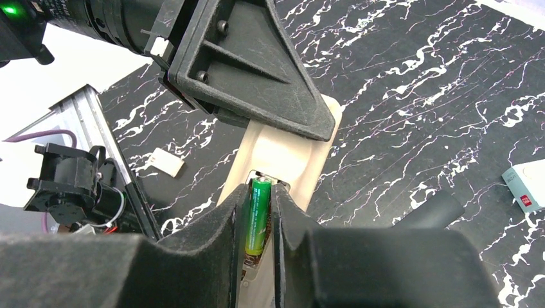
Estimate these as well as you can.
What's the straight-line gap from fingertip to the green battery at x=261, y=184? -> 0.6 cm
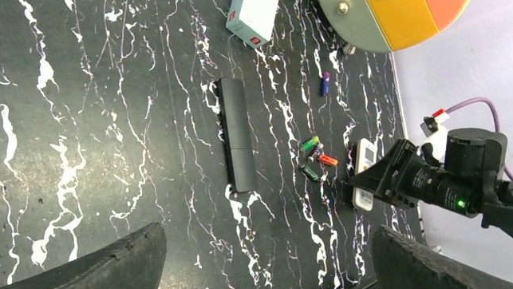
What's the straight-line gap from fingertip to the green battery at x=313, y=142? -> 43.1 cm
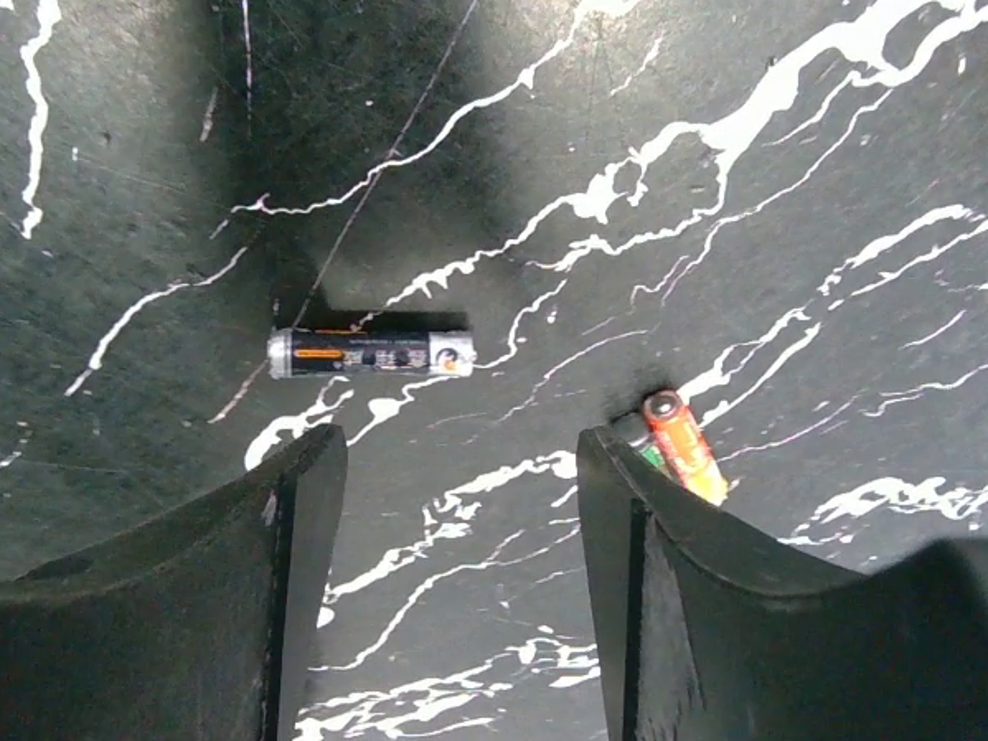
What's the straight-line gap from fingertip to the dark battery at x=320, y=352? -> 3.3 cm
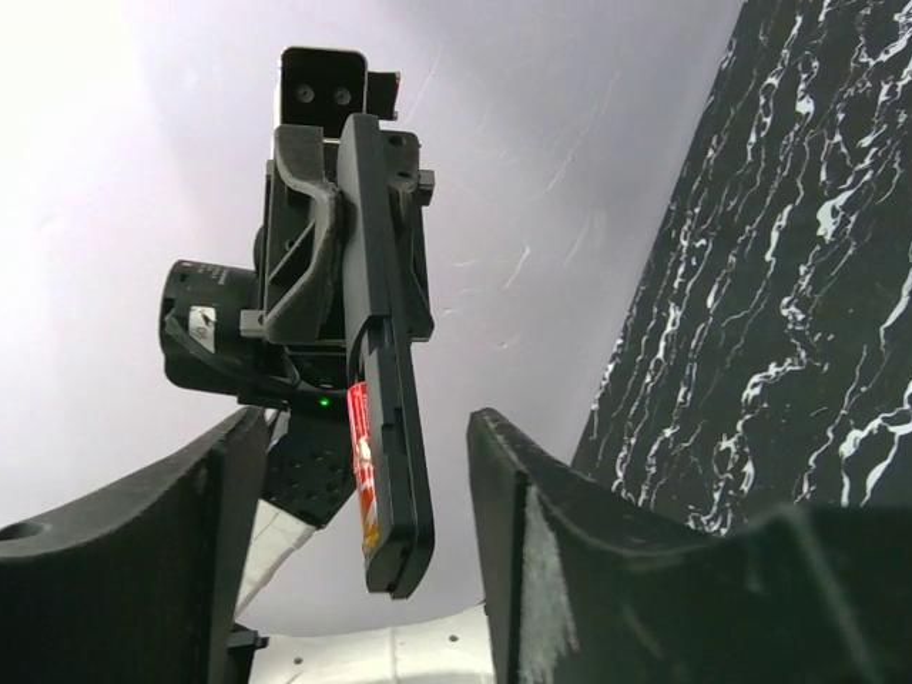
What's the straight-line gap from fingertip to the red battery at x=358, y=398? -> 1.0 cm
